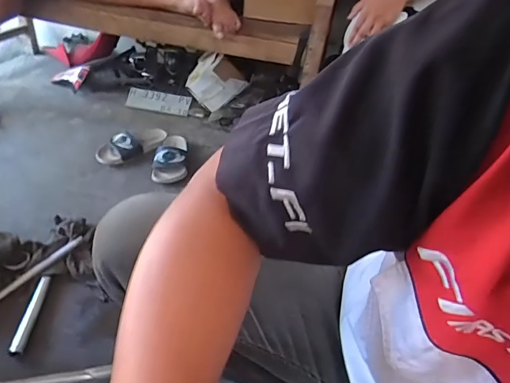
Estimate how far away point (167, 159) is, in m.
1.31
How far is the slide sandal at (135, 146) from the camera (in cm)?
137.9
